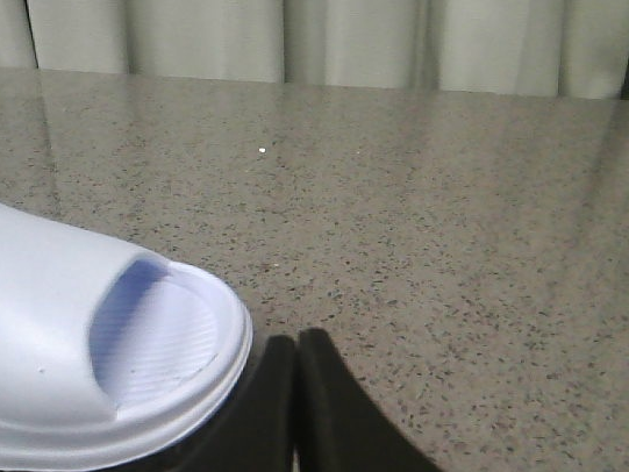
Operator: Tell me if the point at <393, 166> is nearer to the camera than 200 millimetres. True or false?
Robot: false
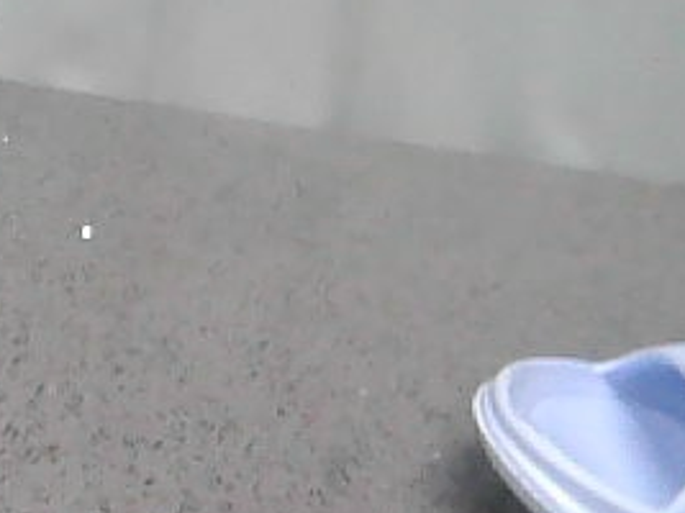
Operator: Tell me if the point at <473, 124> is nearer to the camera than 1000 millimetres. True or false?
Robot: true
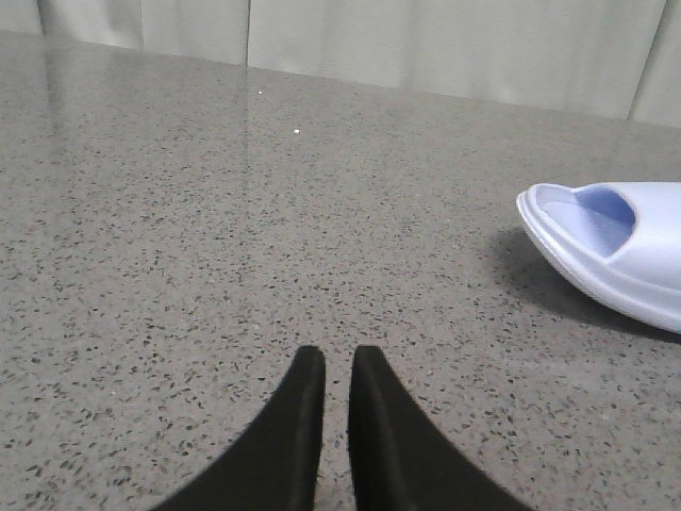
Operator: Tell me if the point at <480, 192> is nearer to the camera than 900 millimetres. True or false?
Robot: true
